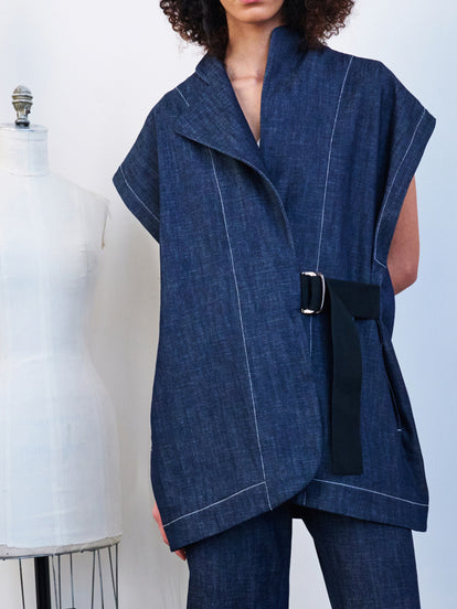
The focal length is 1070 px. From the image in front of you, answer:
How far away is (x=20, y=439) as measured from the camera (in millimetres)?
1882

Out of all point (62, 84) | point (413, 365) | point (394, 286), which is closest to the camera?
point (394, 286)

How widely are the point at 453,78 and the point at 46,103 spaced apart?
100 cm

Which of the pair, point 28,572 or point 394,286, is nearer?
point 394,286

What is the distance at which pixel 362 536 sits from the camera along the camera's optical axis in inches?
58.0

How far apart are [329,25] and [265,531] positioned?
0.76 metres

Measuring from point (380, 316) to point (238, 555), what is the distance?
402mm

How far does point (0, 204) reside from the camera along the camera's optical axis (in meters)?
1.95

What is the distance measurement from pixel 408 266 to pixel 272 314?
315 mm

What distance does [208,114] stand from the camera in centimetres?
159

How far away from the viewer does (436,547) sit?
2.06 m

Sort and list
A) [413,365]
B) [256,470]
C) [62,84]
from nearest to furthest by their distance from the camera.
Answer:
[256,470]
[413,365]
[62,84]

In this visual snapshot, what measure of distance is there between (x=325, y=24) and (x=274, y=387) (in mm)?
566

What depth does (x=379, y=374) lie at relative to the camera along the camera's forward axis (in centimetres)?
152

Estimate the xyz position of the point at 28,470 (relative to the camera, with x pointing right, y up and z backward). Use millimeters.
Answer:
(-354, -294, -1877)

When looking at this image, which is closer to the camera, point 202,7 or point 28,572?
point 202,7

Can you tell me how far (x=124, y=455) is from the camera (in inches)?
96.7

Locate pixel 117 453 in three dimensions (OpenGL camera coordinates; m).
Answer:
(-0.21, -0.28, -2.02)

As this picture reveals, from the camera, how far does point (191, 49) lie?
7.79 ft

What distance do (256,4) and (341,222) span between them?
340 millimetres

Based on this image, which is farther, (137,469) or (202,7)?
(137,469)

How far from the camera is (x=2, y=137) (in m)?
2.01

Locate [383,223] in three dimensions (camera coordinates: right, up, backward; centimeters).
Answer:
(22, 12, -156)
